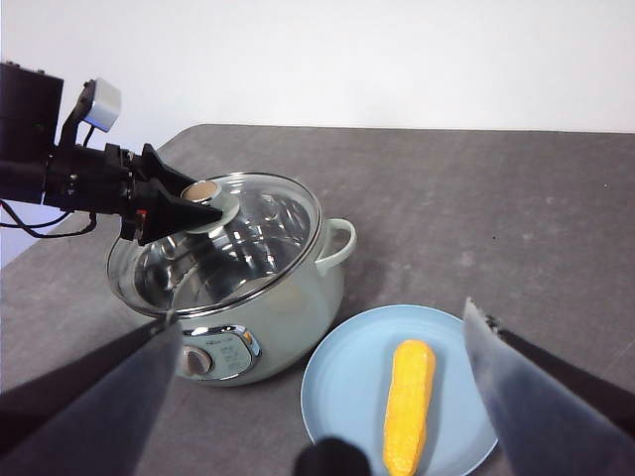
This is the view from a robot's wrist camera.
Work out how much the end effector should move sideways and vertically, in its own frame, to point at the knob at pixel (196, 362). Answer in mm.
120 left, 192 down

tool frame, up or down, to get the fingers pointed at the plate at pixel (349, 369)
down

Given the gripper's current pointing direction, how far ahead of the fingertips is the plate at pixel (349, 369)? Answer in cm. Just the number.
28.1

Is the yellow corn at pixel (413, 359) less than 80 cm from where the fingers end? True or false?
true

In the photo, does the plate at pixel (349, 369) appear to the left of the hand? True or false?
false

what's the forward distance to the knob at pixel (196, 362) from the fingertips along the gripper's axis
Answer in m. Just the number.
0.236

